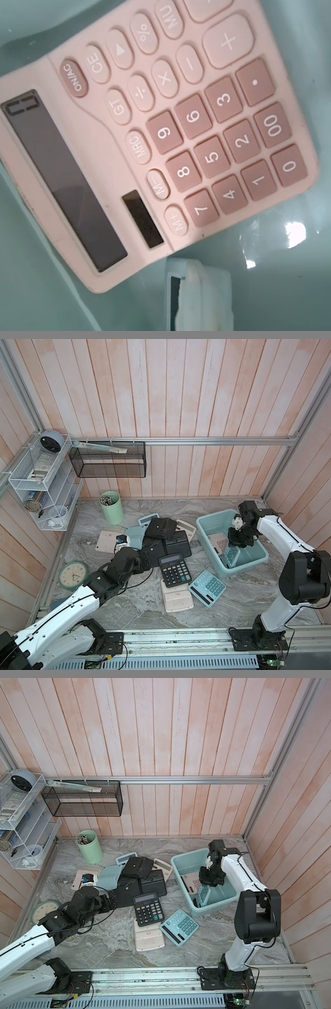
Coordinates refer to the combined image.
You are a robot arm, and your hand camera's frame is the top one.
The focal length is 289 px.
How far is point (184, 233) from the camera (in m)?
0.157
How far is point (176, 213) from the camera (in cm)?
15.5
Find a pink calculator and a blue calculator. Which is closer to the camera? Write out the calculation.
Pink calculator: at (148, 125), depth: about 14.4 cm
Blue calculator: at (203, 304), depth: about 7.8 cm
Depths: 7.8 < 14.4
Answer: blue calculator
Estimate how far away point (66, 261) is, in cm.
16.0
